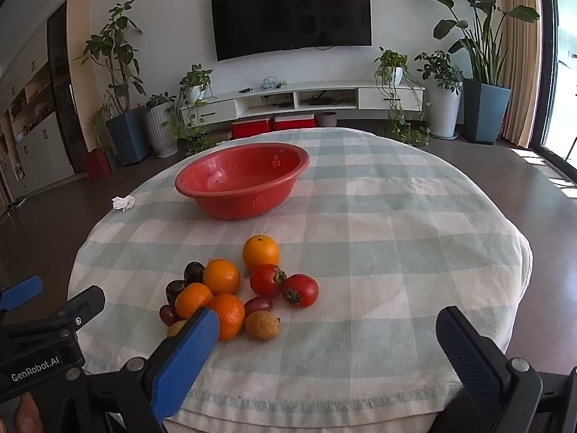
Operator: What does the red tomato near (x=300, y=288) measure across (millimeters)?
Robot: 31 millimeters or so.
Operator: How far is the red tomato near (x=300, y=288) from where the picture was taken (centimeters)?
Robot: The depth is 21.9 centimeters.
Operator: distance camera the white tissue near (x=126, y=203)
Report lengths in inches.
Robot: It's 15.2 inches away.
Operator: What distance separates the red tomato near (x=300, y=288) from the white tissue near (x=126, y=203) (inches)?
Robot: About 15.8 inches.
